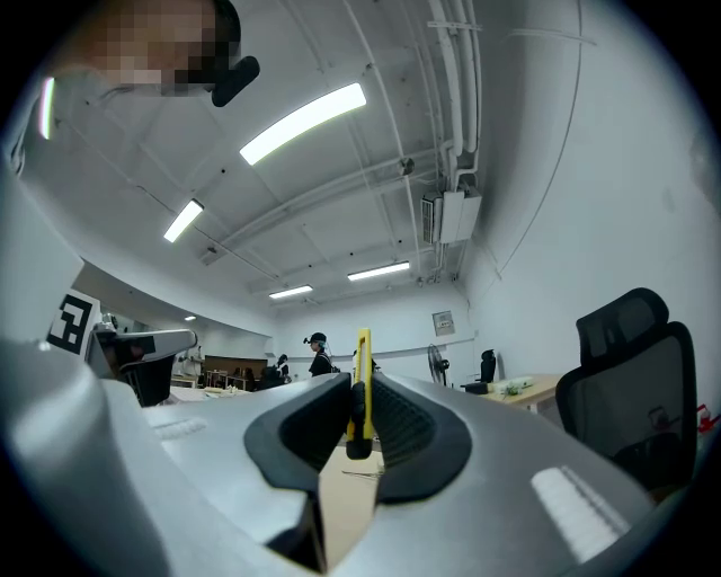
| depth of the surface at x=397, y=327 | 4293 mm. |
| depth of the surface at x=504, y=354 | 2213 mm. |
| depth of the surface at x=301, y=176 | 2122 mm. |
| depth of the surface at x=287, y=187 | 2251 mm. |
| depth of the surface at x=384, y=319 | 4465 mm. |
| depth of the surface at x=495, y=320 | 2488 mm. |
